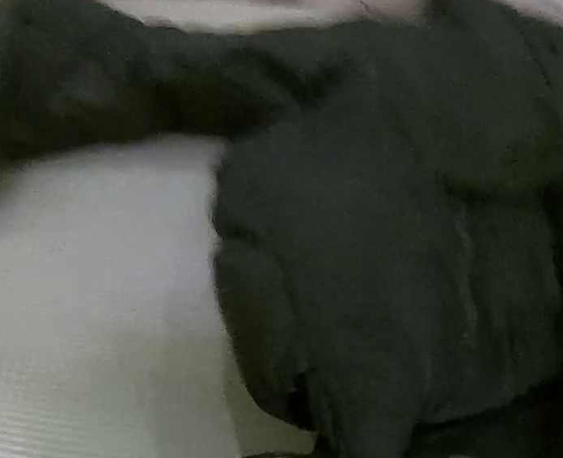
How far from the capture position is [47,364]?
21.9 centimetres

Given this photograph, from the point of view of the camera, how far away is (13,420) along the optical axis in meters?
0.196

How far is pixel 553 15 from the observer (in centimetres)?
64.8

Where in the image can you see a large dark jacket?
(538, 202)

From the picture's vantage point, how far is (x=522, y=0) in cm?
64.0

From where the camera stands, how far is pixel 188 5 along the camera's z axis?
0.637 meters
